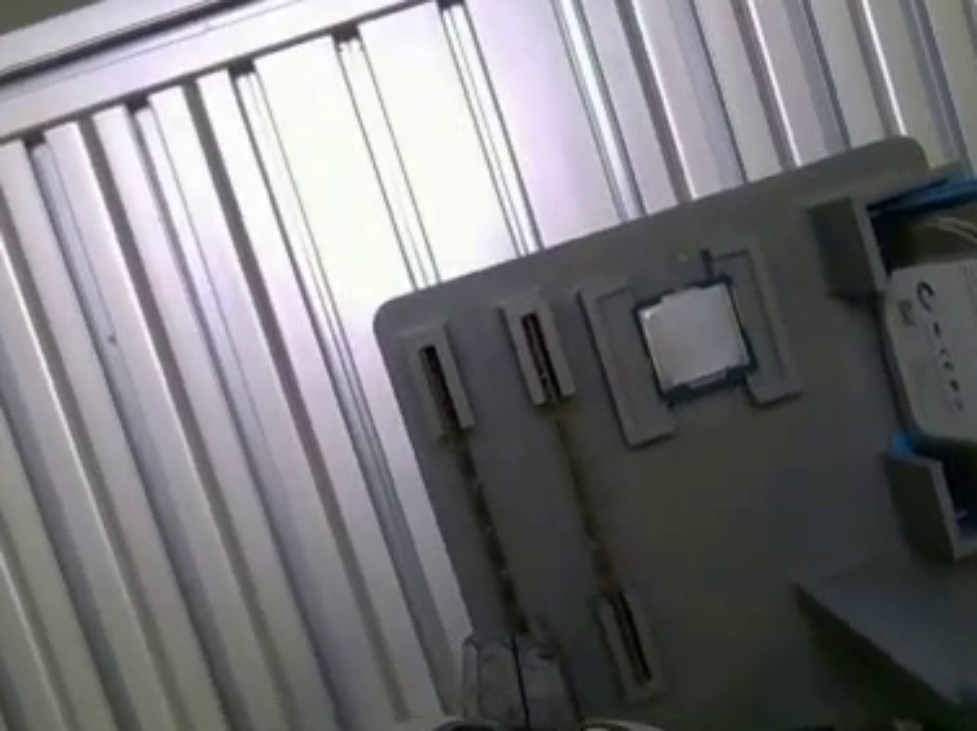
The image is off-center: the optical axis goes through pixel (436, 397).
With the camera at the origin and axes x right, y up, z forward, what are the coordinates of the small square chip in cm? (8.7, 1.9, 35.4)
